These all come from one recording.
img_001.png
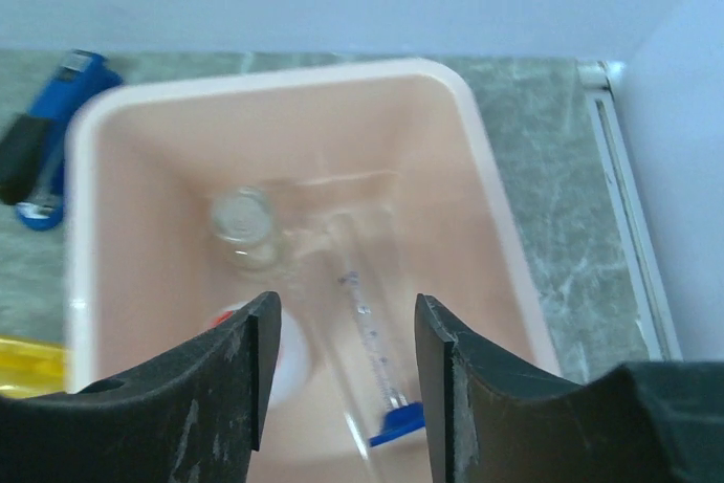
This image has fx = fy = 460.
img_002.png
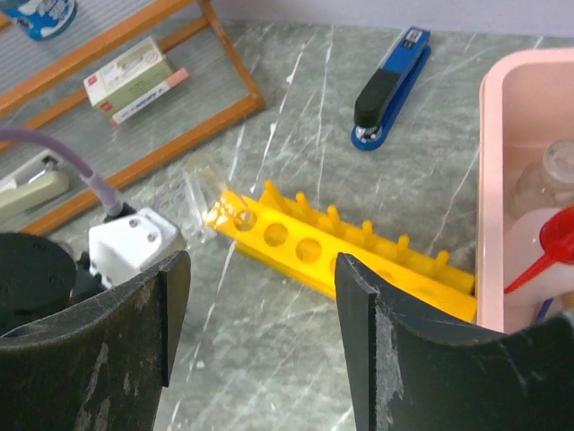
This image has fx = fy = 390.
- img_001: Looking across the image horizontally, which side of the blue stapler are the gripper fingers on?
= right
